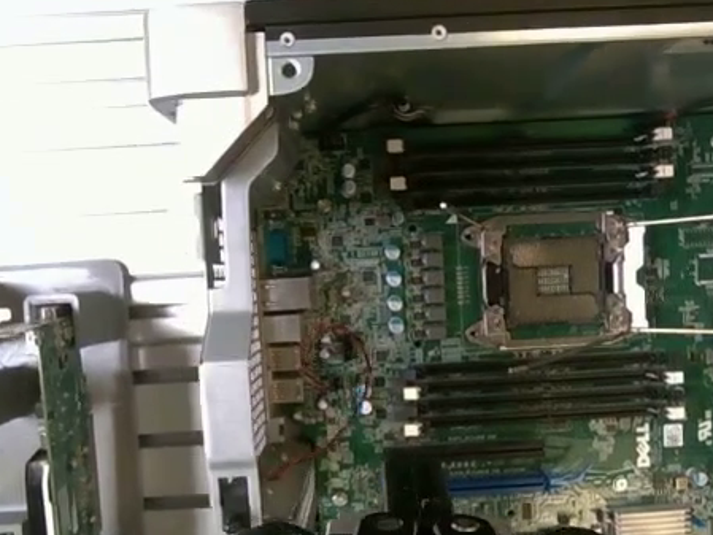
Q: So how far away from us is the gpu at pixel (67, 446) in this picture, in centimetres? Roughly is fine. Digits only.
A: 31
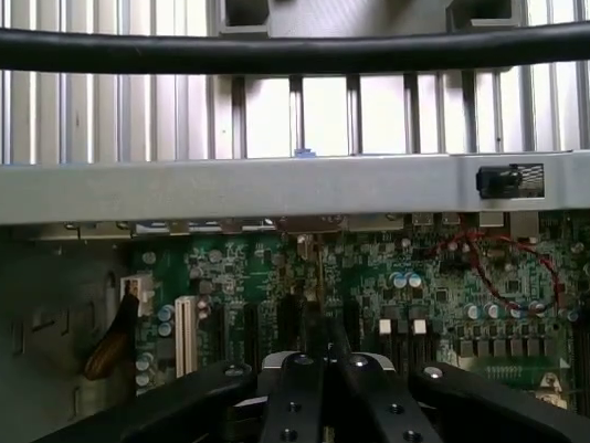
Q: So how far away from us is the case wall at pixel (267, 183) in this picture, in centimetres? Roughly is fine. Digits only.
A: 12
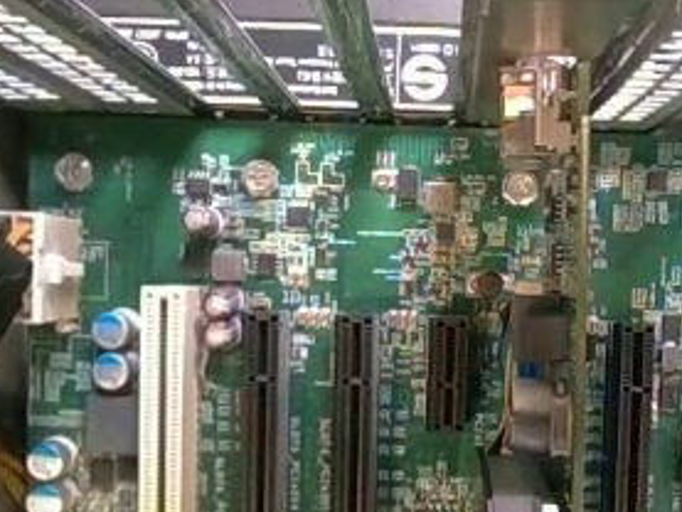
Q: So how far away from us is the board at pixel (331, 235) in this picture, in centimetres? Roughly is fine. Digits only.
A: 22
